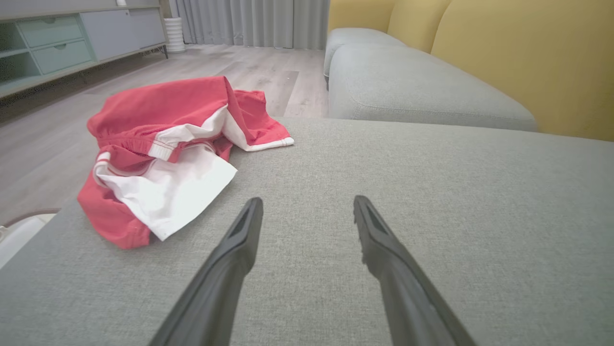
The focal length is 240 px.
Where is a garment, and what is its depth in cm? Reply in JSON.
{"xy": [167, 128], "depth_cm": 24.7}
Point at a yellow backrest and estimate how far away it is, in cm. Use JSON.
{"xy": [531, 44], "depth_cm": 72.0}
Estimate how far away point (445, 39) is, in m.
1.28
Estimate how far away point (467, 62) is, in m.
1.06
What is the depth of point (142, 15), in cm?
212.9
